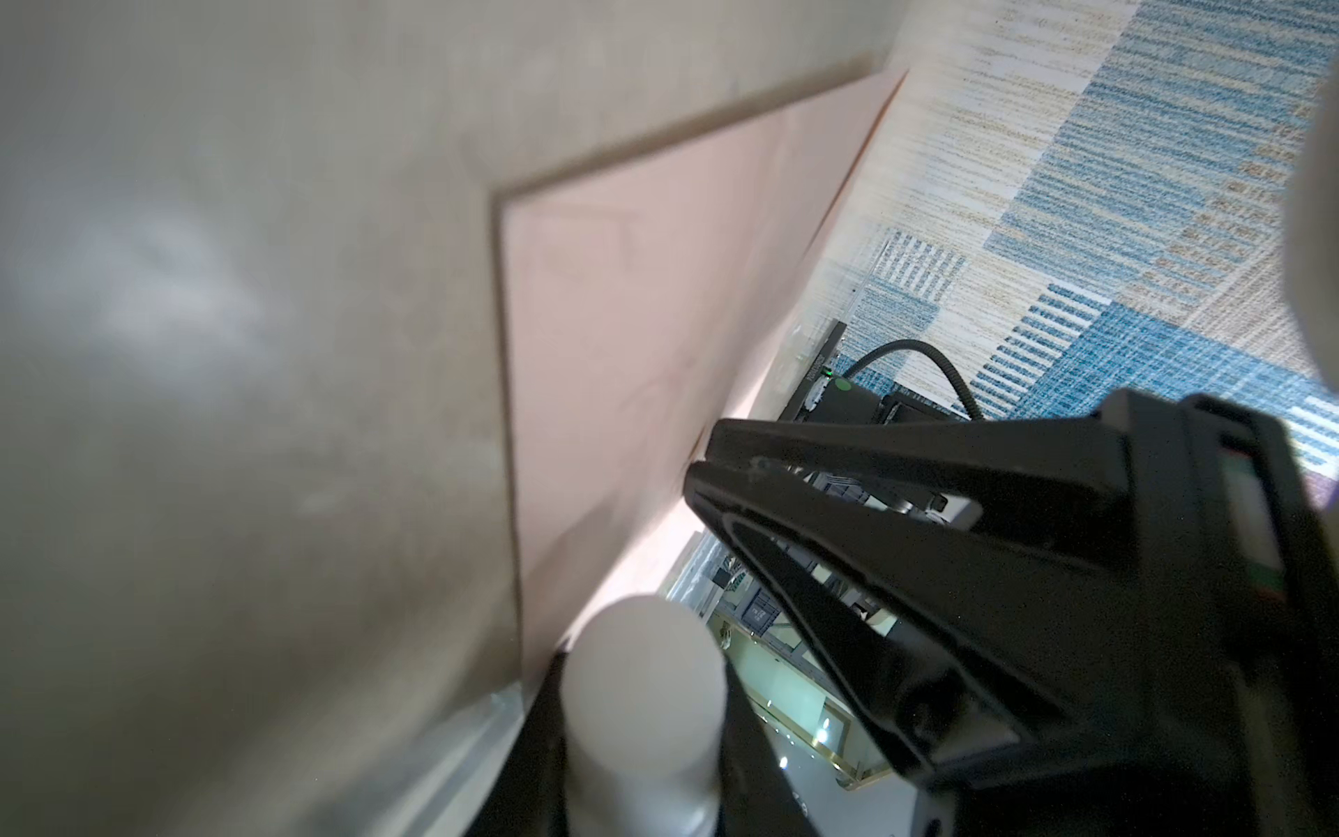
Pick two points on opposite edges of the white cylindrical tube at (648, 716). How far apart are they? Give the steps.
Real size ≈ 2.3 cm
Opposite edges: (565, 716), (723, 716)
Apparent size = 723 − 565 = 158 px
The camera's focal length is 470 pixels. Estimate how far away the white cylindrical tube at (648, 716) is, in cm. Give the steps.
Depth = focal length × real size / apparent size = 470 × 2.3 / 158 = 6.8 cm
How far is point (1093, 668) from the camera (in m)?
0.069
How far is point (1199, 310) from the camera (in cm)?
50.0
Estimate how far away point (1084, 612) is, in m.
0.074
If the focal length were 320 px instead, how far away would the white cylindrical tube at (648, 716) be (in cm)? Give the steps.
Depth = focal length × real size / apparent size = 320 × 2.3 / 158 = 4.7 cm
